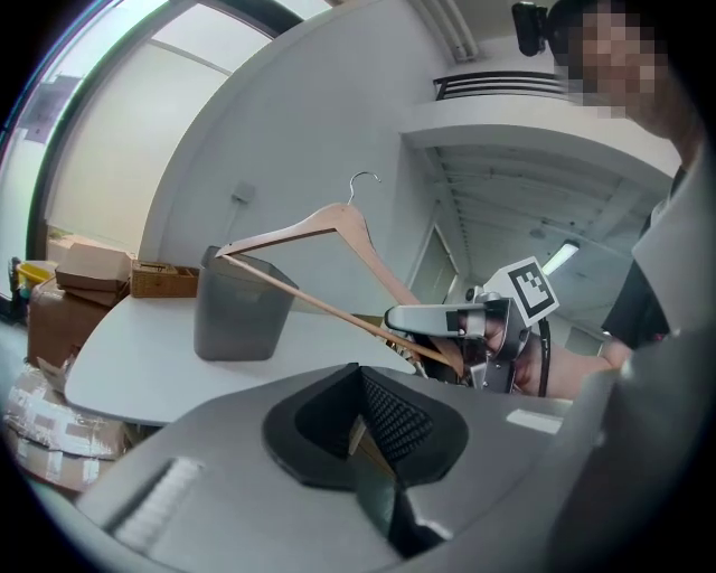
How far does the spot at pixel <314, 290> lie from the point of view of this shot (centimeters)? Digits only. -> 116.9
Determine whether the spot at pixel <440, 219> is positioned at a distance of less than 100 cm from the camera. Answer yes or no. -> no
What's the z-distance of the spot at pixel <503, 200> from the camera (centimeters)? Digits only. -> 169.7
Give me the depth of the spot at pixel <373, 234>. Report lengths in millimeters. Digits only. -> 1419
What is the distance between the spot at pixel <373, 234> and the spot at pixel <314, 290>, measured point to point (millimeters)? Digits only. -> 690
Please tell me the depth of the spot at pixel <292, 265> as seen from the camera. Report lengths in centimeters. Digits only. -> 98.3
